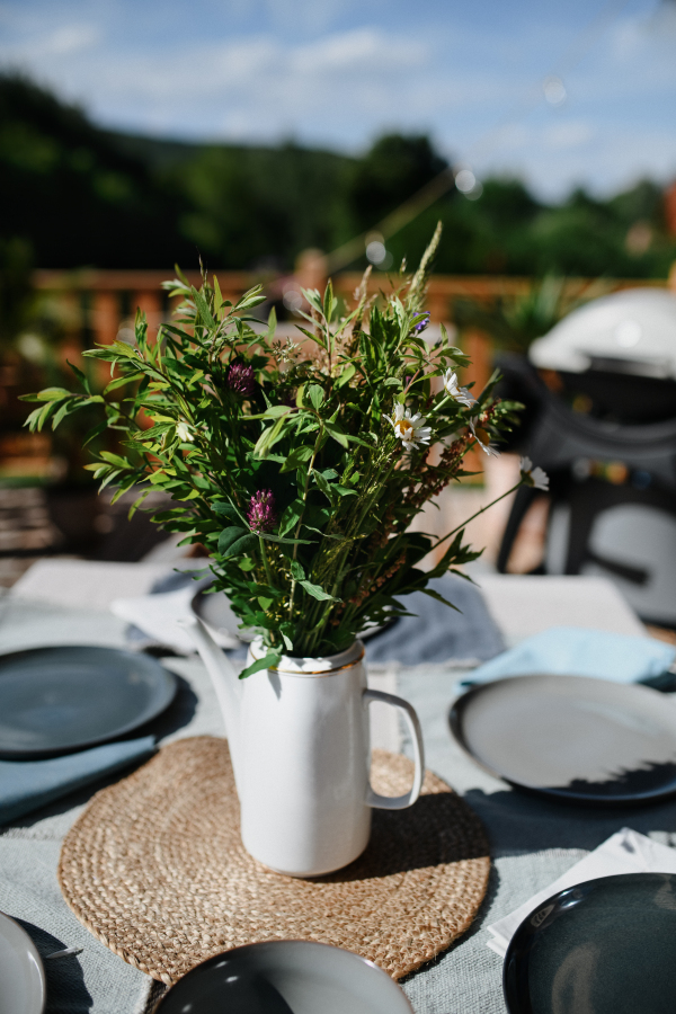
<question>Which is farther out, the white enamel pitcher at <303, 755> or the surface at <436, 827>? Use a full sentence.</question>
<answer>In this photo, of the white enamel pitcher at <303, 755> and the surface at <436, 827>, the more distant one is the surface at <436, 827>.</answer>
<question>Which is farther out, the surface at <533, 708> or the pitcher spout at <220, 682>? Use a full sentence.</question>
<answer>In this photo, of the surface at <533, 708> and the pitcher spout at <220, 682>, the more distant one is the surface at <533, 708>.</answer>
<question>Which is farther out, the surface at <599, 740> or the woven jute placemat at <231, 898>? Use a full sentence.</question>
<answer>In this photo, of the surface at <599, 740> and the woven jute placemat at <231, 898>, the more distant one is the surface at <599, 740>.</answer>
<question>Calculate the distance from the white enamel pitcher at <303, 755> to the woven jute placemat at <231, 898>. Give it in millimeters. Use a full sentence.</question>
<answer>The segment joining the white enamel pitcher at <303, 755> and the woven jute placemat at <231, 898> has a length of 140mm.</answer>
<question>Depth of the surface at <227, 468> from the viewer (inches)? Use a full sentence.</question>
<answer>In this image, the depth of the surface at <227, 468> is roughly 28.4in.</answer>
